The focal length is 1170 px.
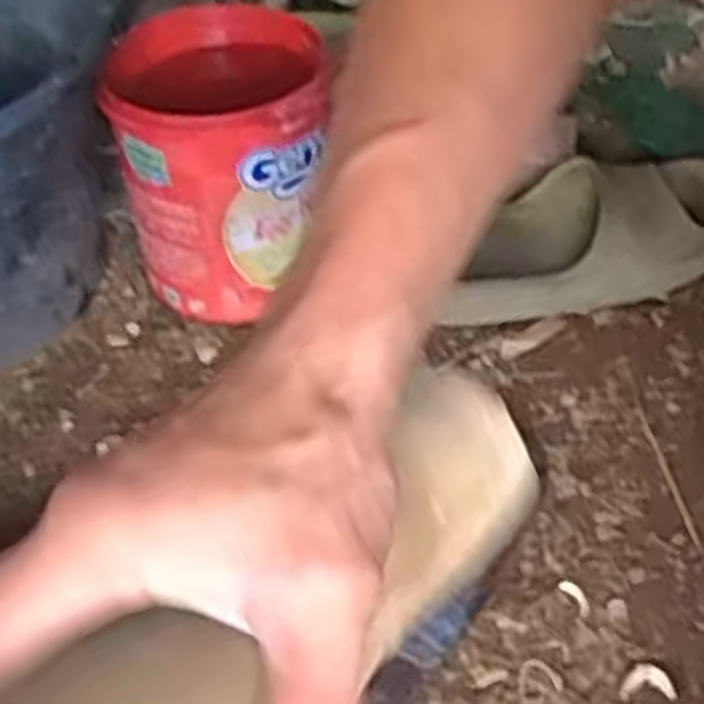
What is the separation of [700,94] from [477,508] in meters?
0.67

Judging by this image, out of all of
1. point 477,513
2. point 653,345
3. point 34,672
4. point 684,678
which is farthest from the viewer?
point 653,345

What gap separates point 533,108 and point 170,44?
18.45 inches

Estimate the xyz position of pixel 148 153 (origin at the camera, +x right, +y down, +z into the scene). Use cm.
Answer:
(-12.0, -11.6, 70.2)

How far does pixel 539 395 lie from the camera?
28.42 inches

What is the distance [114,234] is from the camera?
841 millimetres

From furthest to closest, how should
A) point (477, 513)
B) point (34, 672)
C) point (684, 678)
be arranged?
point (684, 678) > point (477, 513) > point (34, 672)

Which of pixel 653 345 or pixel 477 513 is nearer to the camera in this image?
pixel 477 513

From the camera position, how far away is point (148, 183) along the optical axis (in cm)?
72.2

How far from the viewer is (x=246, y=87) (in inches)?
31.05

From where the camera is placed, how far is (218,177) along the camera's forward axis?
2.320 ft

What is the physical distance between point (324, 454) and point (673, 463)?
436mm

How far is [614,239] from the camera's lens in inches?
30.19

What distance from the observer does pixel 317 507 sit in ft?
0.91

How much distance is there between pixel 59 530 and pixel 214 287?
19.61 inches

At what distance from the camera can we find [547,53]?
35.6cm

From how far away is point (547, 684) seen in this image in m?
0.58

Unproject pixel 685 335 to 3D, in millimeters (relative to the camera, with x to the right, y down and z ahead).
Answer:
(214, -10, 750)

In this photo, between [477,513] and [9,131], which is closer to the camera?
[477,513]

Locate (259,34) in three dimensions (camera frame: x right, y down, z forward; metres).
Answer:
(-0.059, -0.205, 0.774)

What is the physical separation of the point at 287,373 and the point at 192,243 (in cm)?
45.8

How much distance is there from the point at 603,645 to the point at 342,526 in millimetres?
359
